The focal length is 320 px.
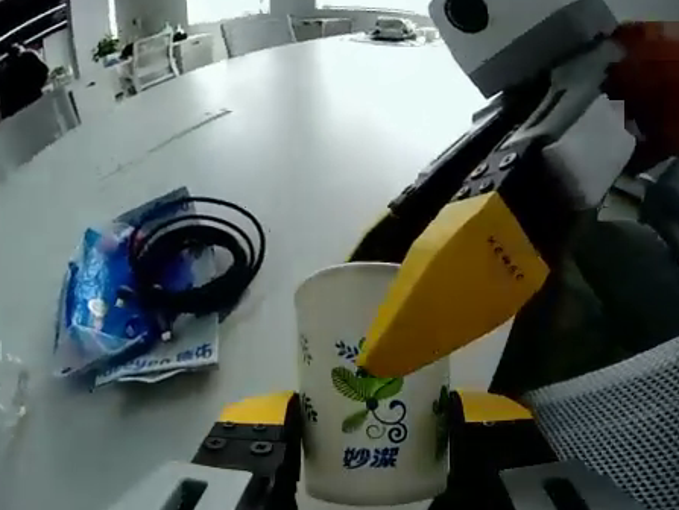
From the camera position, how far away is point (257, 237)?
292mm

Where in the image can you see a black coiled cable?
[195, 257]

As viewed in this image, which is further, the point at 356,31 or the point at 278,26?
the point at 356,31

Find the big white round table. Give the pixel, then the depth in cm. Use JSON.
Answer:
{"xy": [321, 120], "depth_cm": 49.5}

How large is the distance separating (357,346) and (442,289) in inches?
1.48

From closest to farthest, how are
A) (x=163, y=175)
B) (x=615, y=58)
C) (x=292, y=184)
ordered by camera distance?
(x=615, y=58)
(x=292, y=184)
(x=163, y=175)

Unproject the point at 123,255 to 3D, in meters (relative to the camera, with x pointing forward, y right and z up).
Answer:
(0.246, -0.199, -0.001)

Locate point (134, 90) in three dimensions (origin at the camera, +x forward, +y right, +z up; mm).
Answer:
(2455, -2140, 1639)

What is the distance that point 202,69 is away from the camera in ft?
3.105

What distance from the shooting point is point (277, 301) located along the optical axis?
0.241 metres

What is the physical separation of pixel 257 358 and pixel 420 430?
14.4 cm

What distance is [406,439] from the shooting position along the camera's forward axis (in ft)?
0.282

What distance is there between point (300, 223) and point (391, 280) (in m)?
0.211

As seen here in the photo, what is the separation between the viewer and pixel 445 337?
74 mm

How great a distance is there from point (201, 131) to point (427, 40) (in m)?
1.534

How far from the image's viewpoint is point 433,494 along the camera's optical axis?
0.084 meters

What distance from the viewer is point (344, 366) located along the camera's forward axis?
96mm

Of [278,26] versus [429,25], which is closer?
[278,26]

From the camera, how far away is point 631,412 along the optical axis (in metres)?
0.092
